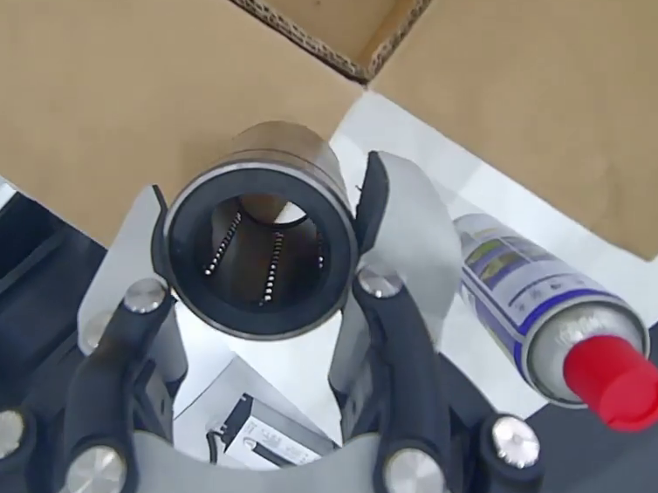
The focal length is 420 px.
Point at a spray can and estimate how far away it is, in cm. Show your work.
Pixel: (513, 291)
Endpoints: (521, 377), (586, 275)
Span in pixels = √((586 - 521)² + (377 - 275)²) = 121 px
Real span ≈ 6.5 cm
Distance = focal length · real span / span in pixels = 420 · 6.5 / 121 = 22.6 cm
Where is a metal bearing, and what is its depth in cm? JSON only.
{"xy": [286, 155], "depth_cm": 10.5}
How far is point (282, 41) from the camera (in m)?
0.182
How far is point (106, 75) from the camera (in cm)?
19.0
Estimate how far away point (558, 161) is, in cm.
15.4
